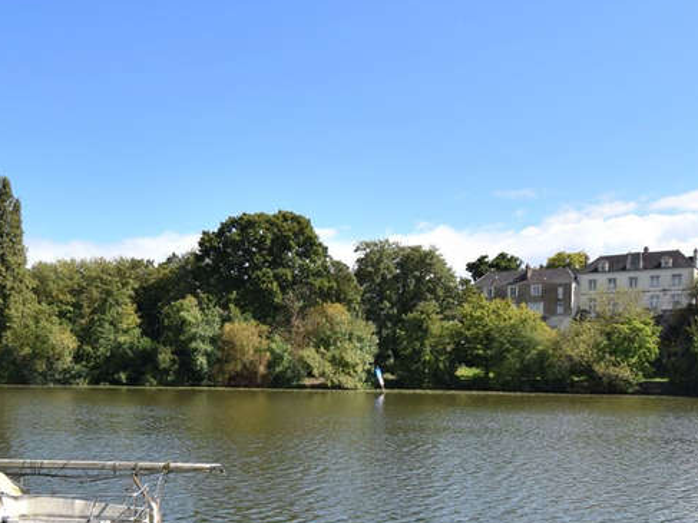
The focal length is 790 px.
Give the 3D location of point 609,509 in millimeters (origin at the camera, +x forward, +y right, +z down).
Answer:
(22187, 7193, 7052)

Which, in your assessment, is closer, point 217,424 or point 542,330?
point 217,424

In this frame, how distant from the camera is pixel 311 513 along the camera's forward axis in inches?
804

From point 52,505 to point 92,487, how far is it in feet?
23.5

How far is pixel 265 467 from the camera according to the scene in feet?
89.6

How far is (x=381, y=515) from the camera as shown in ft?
67.5

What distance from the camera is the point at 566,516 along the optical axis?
21001mm

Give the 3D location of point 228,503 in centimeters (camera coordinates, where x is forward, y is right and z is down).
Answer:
(2118, -342, 686)

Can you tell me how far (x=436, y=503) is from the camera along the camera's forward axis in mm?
22263

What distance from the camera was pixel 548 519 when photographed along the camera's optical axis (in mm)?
20589

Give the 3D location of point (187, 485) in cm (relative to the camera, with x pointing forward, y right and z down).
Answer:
(2358, -512, 707)

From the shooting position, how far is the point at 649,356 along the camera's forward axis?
78.1 m

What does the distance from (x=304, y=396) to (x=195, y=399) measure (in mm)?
10327

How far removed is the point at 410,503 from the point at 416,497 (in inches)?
35.1

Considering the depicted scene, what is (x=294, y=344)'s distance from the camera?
77303 mm

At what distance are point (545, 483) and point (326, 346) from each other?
5156cm

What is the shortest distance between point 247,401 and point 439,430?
67.9 ft

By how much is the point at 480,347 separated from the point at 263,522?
63.9 m

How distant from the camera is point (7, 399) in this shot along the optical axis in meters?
56.5
